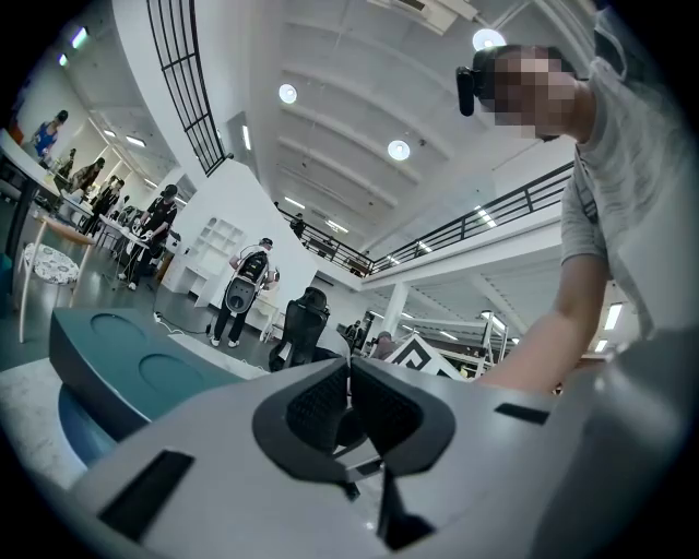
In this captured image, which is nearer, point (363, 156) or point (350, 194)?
point (363, 156)

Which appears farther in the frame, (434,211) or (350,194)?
(350,194)

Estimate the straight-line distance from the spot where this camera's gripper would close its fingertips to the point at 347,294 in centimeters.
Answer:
623.9

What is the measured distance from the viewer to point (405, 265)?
3427 mm

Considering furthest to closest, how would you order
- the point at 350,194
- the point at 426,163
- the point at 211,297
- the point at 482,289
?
the point at 350,194, the point at 426,163, the point at 211,297, the point at 482,289

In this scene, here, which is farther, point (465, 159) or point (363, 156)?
point (363, 156)

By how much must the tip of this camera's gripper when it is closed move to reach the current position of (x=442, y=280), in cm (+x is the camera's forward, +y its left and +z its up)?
(249.8, -161.4, 1.8)

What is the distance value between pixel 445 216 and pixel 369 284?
12.315 feet

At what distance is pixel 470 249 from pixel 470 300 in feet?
6.755

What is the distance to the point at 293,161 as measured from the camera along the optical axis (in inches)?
225.66

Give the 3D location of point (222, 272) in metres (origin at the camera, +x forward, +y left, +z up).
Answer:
(3.097, 2.765, 0.122)

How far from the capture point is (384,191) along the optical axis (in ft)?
18.920

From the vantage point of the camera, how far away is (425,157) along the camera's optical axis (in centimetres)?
400.3

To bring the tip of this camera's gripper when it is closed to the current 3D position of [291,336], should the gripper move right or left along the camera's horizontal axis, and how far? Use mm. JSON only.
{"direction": "left", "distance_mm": 515}

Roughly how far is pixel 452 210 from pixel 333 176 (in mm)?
4602

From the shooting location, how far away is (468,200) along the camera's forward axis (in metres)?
4.403

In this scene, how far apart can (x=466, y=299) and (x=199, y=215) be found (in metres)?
6.696

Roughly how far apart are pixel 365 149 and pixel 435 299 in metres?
5.112

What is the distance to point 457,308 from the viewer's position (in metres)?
4.127

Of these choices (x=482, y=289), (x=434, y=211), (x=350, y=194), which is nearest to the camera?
(x=482, y=289)

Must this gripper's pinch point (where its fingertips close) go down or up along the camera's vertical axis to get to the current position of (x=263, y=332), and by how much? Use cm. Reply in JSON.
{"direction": "down", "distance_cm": 102.5}

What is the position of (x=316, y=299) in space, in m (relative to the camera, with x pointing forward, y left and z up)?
(1.418, 0.283, -0.191)

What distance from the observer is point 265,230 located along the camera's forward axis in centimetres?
356.1

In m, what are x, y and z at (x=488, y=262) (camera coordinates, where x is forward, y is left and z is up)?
(1.715, -1.776, 0.196)

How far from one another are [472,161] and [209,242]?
638.8 cm

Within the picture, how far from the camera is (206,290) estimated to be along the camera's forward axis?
2710 millimetres

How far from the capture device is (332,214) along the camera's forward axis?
26.269ft
